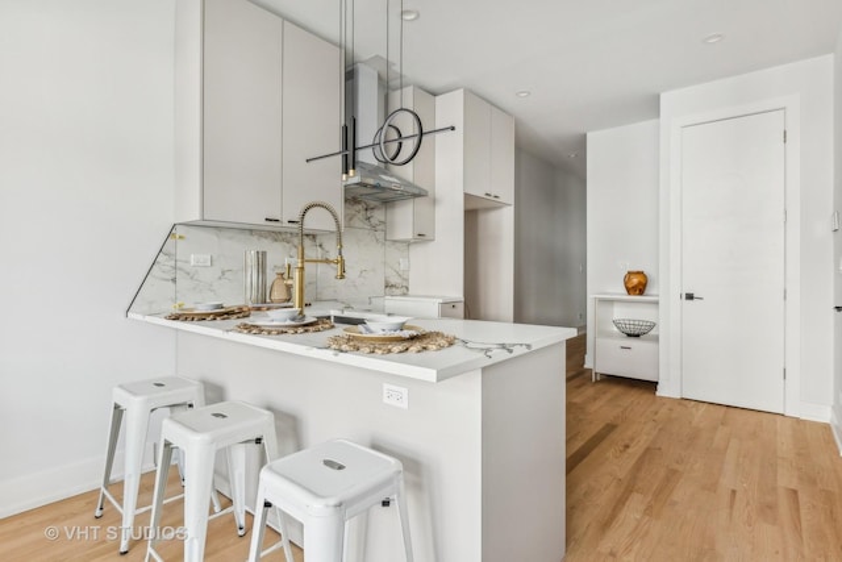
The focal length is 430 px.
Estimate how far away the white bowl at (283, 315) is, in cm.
173.0
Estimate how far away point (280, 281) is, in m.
2.668
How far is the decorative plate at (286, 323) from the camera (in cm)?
168.5
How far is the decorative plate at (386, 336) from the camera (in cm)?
134.2
